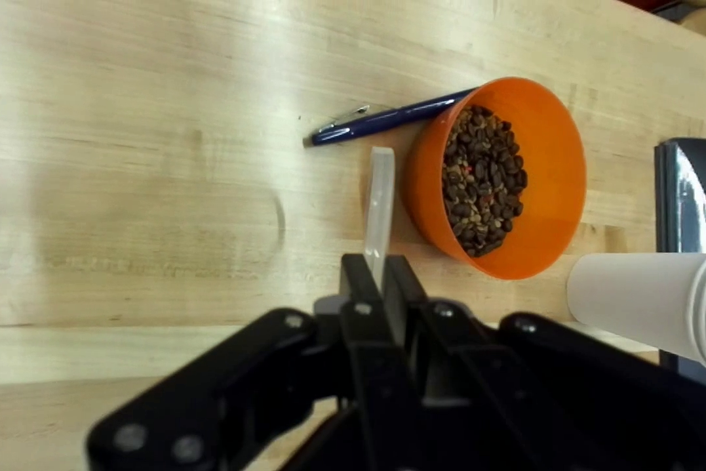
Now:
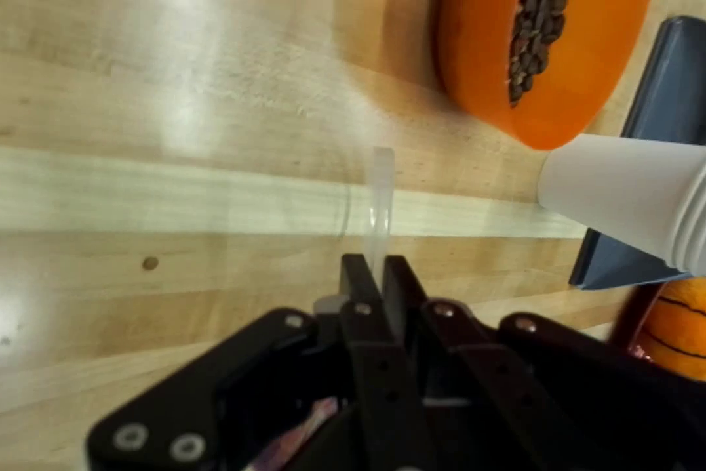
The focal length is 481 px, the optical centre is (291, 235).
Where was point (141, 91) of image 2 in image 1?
[200, 282]
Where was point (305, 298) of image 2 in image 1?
hidden
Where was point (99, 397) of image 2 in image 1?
out of view
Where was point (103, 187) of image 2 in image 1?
[180, 345]
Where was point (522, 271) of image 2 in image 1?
hidden
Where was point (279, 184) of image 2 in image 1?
hidden
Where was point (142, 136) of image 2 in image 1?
[203, 309]
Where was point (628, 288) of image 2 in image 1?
out of view
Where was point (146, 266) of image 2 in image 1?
hidden
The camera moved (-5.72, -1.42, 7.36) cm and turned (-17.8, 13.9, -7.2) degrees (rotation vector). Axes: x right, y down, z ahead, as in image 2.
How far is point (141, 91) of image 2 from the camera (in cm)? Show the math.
Same point in image 1: (200, 282)
Lens distortion: small
Corrected for the turn = (200, 282) rotated by (17.8, -13.9, 7.2) degrees = (70, 107)
Disparity in x = 70 − 141 = -71 px
Pixels from centre = 70 − 291 = -221 px
Depth = (focal length × move right − pixels from centre × move ahead) / disparity = (481 × (-5.72) − (-221) × 7.36) / (-71) = (-2751.32 − (-1626.56)) / (-71) = -1124.76 / (-71) = 15.8 cm
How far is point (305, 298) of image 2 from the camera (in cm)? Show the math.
Same point in image 1: hidden, so can't triangulate
Depth ≈ 24.3 cm
